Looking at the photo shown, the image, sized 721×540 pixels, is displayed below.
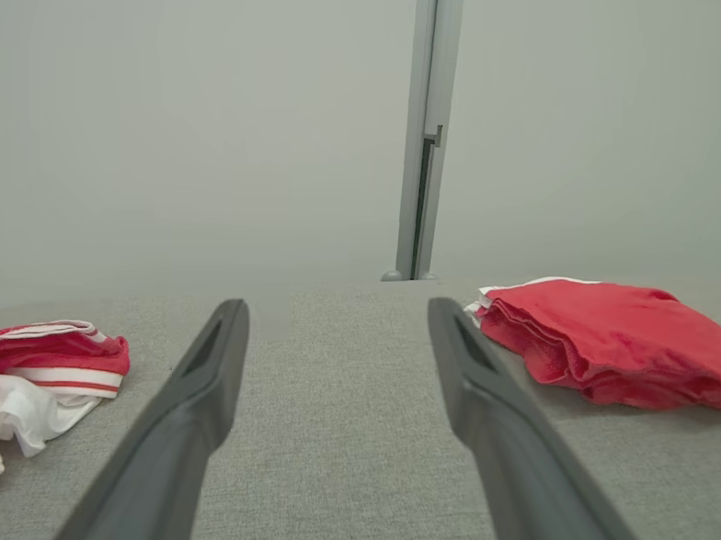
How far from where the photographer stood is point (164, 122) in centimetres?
67.9

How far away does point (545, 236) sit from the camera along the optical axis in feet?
2.749

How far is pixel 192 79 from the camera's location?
2.173 ft

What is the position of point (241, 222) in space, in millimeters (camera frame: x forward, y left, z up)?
(760, 201, 80)

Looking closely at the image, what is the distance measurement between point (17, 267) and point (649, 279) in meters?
0.951

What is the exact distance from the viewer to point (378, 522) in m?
0.223

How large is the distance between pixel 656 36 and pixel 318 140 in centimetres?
56.6

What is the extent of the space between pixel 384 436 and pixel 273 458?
0.222ft

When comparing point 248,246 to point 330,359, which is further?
point 248,246

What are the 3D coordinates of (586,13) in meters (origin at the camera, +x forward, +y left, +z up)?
(0.694, -0.347, 0.395)

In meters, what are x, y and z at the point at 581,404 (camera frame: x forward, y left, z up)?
(0.307, -0.152, -0.093)

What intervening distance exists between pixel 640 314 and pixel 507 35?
1.781 ft

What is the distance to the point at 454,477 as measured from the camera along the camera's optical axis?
24.9 cm

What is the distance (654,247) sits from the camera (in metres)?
0.875

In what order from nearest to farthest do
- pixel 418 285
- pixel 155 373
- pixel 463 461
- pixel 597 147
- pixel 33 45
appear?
pixel 463 461, pixel 155 373, pixel 418 285, pixel 33 45, pixel 597 147

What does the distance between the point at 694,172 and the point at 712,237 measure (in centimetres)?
15.4

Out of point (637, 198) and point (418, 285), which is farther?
point (637, 198)

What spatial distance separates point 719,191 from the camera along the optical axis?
846 millimetres

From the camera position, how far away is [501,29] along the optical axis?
0.689 m

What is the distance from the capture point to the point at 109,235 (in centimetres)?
73.4

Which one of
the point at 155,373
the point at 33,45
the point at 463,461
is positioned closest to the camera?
the point at 463,461

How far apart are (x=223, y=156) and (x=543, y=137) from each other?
0.528 metres
